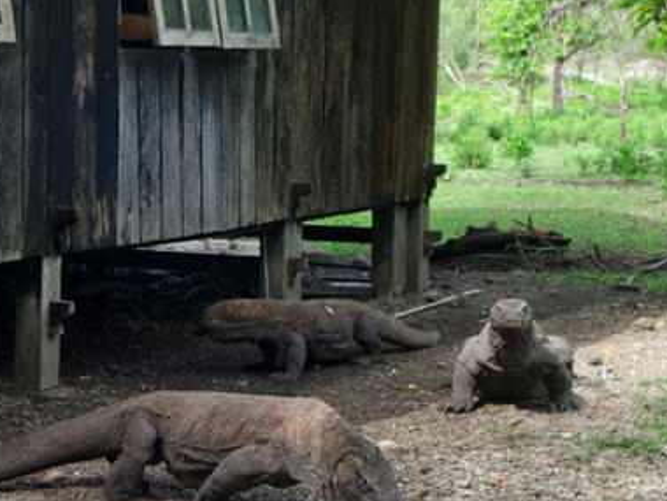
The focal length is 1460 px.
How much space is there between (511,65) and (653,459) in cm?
2636

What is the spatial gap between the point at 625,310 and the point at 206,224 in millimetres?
4231

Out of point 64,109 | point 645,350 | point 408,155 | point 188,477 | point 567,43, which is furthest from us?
point 567,43

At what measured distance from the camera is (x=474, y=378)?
912 centimetres

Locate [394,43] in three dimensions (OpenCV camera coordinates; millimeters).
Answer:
(533, -1864, 13498)

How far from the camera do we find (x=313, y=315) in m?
10.7

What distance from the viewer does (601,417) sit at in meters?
9.04

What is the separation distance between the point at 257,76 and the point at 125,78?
1734mm

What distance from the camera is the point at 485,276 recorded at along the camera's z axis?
50.4 ft

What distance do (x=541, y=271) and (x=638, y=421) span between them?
6475 millimetres

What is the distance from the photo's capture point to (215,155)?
10810 mm

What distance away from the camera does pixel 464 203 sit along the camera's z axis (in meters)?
21.3

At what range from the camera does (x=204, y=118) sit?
34.9ft

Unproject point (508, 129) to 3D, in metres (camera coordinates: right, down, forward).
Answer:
(3.46, -2.41, 30.12)

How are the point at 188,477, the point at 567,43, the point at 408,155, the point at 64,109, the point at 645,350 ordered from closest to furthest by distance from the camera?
the point at 188,477, the point at 64,109, the point at 645,350, the point at 408,155, the point at 567,43

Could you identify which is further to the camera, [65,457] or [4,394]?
[4,394]

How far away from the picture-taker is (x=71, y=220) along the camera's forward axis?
363 inches

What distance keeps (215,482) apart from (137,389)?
127 inches

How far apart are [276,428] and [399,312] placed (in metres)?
6.59

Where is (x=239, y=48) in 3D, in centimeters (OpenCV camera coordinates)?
(-68, -145, 1063)

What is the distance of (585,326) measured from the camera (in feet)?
40.7

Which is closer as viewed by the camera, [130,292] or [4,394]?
[4,394]

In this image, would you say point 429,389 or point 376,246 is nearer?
point 429,389
